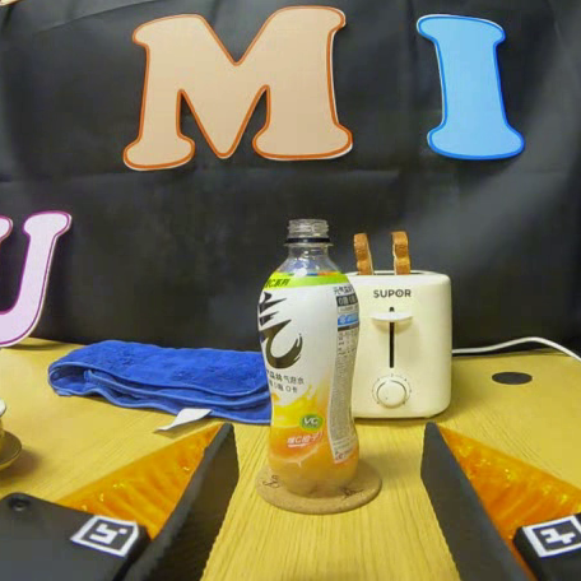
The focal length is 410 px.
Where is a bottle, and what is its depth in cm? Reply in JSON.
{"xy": [306, 300], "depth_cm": 24.2}
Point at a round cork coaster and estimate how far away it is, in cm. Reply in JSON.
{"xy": [363, 488], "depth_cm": 25.9}
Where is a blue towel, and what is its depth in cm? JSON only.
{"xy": [170, 380], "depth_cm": 44.7}
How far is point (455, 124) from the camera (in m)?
0.666
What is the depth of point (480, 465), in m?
0.112
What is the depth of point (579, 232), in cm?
65.5
